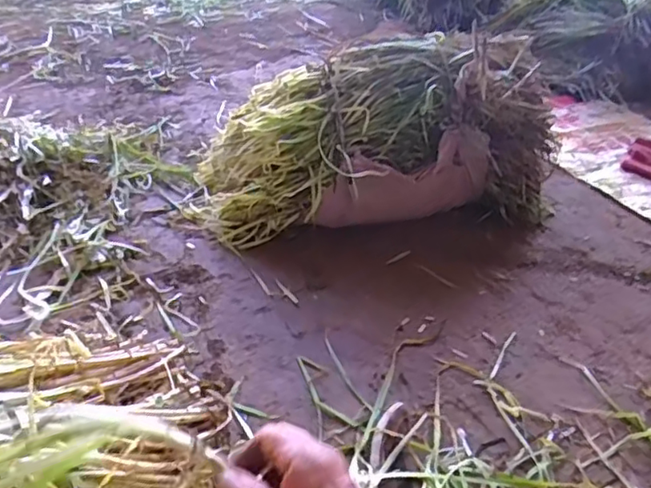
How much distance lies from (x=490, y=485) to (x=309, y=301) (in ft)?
1.52

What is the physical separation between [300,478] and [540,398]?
2.535 ft

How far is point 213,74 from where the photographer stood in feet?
7.11

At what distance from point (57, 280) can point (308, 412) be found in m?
0.54

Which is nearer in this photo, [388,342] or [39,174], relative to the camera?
[388,342]

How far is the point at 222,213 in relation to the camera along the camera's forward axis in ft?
4.33

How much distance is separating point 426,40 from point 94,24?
5.239 ft

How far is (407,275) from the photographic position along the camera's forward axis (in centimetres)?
125.8

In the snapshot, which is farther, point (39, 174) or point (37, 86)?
point (37, 86)

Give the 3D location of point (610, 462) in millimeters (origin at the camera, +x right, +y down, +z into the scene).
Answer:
(423, 324, 912)

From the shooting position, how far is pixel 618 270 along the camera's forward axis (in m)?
1.36

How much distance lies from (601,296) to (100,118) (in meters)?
1.41

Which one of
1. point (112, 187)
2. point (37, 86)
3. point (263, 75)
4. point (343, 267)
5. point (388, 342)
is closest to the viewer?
point (388, 342)

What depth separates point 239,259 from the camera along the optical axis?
1243 mm

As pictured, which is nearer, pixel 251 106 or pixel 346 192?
pixel 346 192

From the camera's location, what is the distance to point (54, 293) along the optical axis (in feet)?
3.64

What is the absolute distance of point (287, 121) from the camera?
4.190ft

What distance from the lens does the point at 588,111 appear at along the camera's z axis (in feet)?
6.75

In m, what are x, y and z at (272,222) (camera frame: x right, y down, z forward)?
(-0.109, -0.044, 1.272)

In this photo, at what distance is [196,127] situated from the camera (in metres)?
1.78

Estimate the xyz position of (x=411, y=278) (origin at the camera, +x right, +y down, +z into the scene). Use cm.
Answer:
(17.6, 6.9, 125.1)

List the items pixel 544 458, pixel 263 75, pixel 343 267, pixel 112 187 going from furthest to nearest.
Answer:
pixel 263 75, pixel 112 187, pixel 343 267, pixel 544 458

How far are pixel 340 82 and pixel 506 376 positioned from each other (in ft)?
2.26
